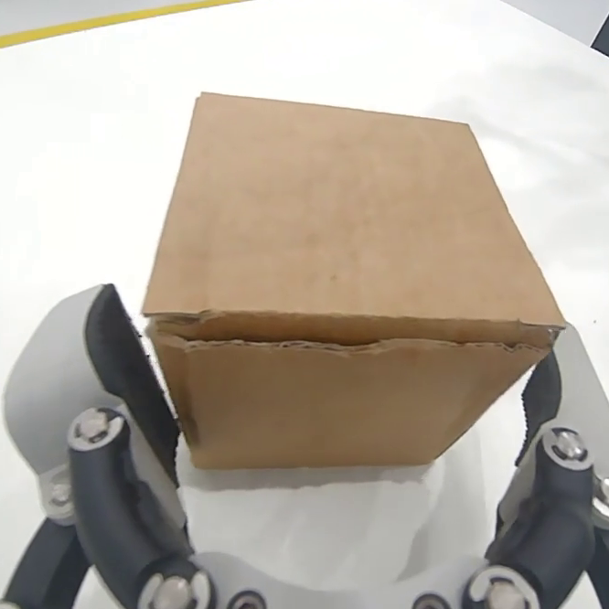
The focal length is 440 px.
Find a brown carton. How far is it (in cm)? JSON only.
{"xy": [337, 231], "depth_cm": 10.1}
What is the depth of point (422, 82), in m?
0.318
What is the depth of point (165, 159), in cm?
22.9
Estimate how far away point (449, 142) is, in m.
0.137
